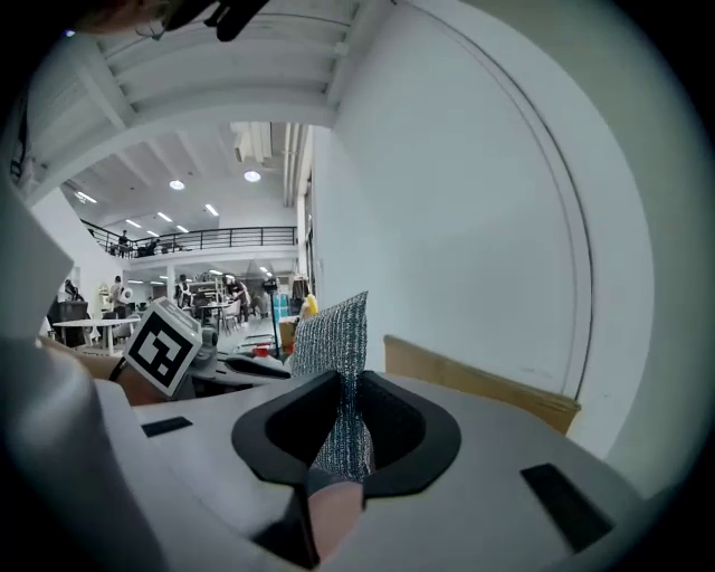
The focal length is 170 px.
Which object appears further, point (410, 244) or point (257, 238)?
point (257, 238)

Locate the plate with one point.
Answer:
(333, 515)

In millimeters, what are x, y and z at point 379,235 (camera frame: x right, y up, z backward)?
(97, 204, -680)

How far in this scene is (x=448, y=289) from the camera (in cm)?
38.0

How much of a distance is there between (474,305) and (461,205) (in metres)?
0.23

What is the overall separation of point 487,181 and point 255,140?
5.25m

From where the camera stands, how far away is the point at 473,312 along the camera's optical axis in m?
0.32

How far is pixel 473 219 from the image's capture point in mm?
308

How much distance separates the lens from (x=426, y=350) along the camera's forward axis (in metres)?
0.44

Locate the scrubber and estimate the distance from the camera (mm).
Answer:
[335,345], 113 mm

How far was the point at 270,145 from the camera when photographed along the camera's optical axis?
3399 mm

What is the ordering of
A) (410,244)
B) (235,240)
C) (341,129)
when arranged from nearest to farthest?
(410,244)
(341,129)
(235,240)

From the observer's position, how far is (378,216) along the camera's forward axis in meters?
0.68

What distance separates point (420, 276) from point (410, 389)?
17.06 inches

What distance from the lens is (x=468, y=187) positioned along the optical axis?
0.999ft

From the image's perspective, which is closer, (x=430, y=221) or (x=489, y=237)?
(x=489, y=237)

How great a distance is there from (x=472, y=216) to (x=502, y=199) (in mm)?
74

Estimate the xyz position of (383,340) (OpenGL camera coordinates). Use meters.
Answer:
(0.111, -0.225, -0.654)

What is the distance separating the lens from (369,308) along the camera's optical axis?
0.80m
